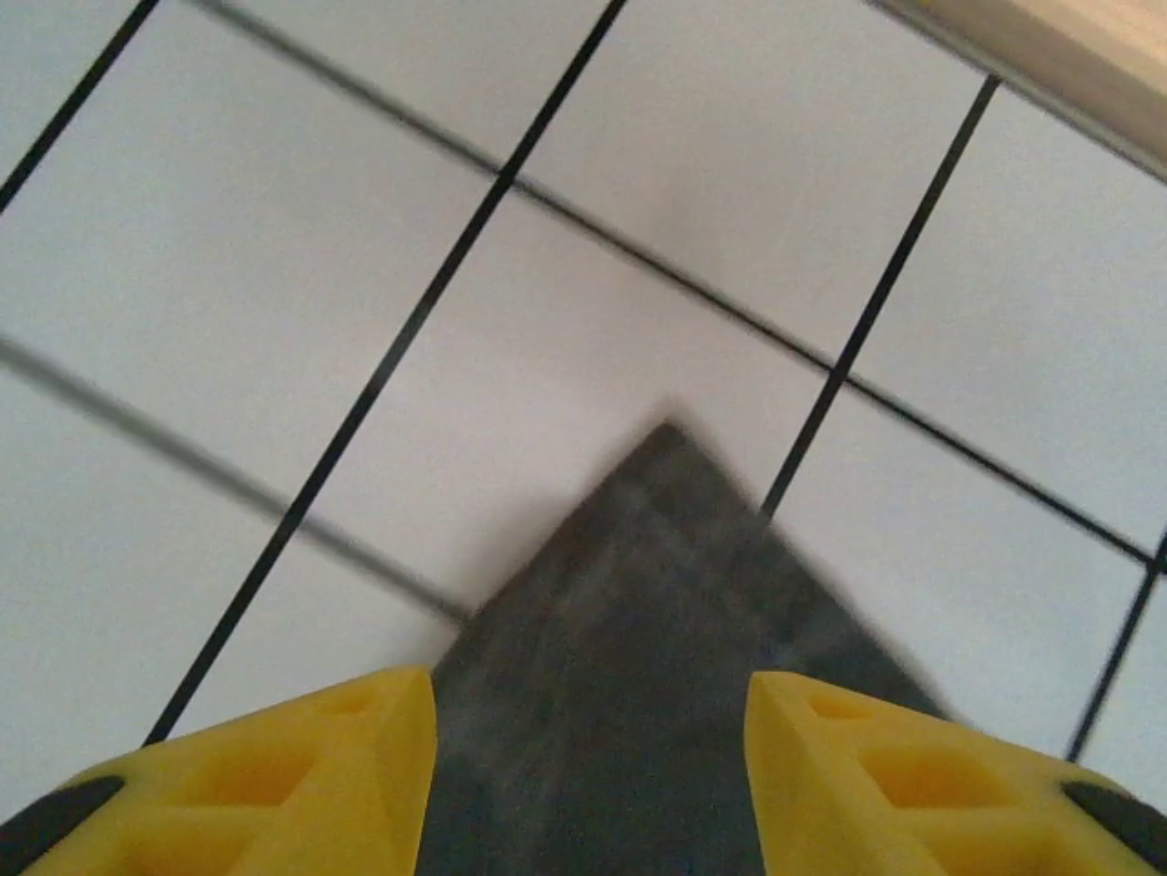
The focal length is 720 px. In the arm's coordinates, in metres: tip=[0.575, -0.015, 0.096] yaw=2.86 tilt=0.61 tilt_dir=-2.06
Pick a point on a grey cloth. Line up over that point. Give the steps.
Grey cloth: at (589, 692)
Spot straight below the gripper: (543, 630)
Error right in the image ≈ 0.010 m
Error up in the image ≈ -0.015 m
Image right, in the arm's axes = (cos(yaw), sin(yaw)) = (cos(2.86), sin(2.86)) = (-0.961, 0.278)
Image up, in the arm's axes = (-sin(yaw), cos(yaw)) = (-0.278, -0.961)
Move = error right * image right + error up * image up = 0.010 * (-0.961, 0.278) + (-0.015) * (-0.278, -0.961) = (-0.005, 0.017) m
Goal = tip + move = (0.575, -0.015) + (-0.005, 0.017) = (0.570, 0.002) m
Length of the move = sqrt((-0.005)^2 + 0.017^2) = 0.018 m
Lined up to begin with (within 0.02 m)? 0.018 < 0.02, so yes
